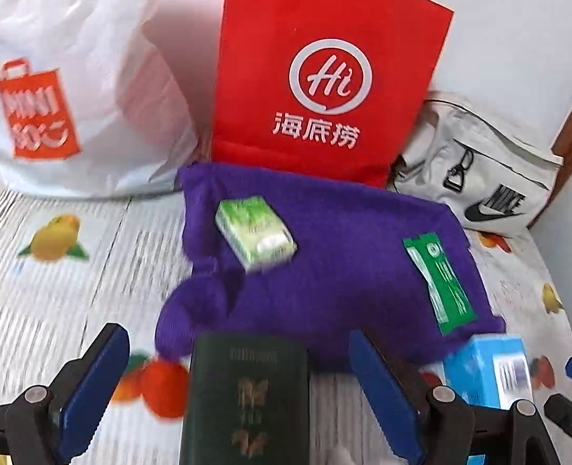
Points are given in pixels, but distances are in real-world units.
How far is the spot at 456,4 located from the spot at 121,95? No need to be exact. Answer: About 46 cm
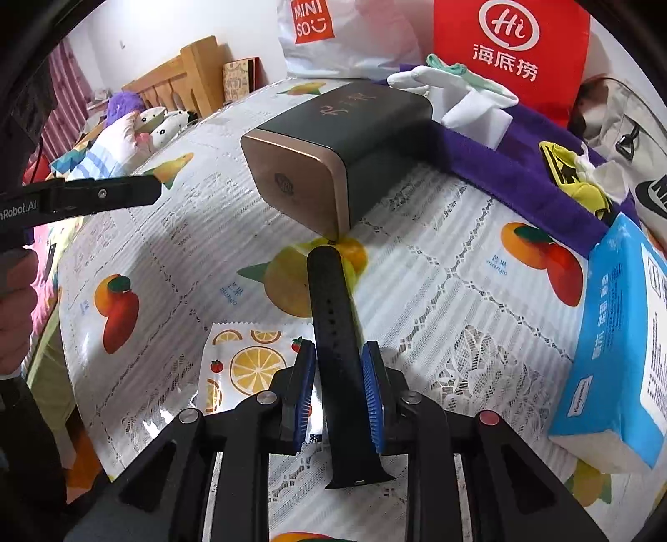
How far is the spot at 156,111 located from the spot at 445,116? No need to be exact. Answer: About 130 cm
